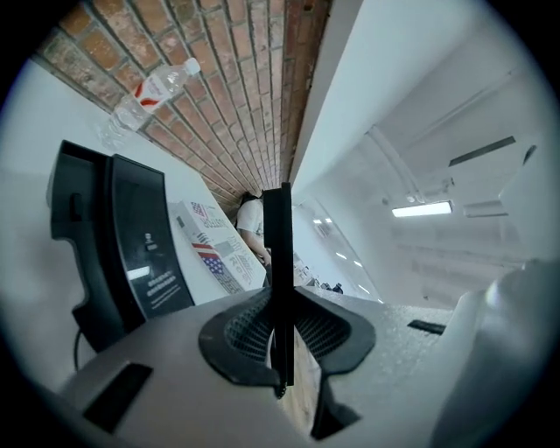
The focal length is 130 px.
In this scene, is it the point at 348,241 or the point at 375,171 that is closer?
the point at 375,171

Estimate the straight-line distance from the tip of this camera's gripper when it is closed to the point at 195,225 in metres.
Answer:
0.25

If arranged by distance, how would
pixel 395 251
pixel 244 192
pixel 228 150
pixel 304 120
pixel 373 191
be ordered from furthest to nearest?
pixel 395 251, pixel 373 191, pixel 244 192, pixel 304 120, pixel 228 150

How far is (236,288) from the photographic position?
10.33 inches

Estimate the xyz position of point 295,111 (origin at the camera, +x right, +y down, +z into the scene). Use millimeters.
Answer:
(81, -649, 630)

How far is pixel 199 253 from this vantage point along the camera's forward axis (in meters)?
0.26

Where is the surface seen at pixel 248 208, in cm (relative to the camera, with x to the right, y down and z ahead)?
(-29.0, -13.0, 113.0)

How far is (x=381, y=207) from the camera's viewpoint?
2.59 m

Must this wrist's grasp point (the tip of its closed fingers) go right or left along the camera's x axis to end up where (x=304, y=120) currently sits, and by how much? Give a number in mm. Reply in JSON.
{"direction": "right", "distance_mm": 132}

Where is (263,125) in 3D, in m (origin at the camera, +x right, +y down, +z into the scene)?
(-0.093, -0.519, 0.603)

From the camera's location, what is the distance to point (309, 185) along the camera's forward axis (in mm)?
3129

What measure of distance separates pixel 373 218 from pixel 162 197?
384.5cm

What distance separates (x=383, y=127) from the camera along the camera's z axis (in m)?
1.46

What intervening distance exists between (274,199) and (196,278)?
217 mm

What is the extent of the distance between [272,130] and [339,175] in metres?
2.90

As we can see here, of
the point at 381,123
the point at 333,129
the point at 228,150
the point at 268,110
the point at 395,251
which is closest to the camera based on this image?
the point at 268,110

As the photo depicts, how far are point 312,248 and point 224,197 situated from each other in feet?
16.48

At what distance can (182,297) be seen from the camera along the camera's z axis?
120 mm

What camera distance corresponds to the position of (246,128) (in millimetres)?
549

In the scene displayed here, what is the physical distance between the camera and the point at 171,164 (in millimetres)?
366

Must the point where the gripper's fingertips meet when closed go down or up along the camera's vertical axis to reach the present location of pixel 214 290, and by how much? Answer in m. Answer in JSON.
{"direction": "down", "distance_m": 0.078}

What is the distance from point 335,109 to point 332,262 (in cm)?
585.9

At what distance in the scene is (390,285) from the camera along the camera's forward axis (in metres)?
3.11

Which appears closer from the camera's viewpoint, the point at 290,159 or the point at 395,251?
the point at 290,159

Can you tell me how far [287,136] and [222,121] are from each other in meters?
0.55

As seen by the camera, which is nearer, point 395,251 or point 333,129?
point 333,129

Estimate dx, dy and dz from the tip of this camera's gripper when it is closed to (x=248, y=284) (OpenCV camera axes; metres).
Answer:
(-0.087, 0.092, 0.183)
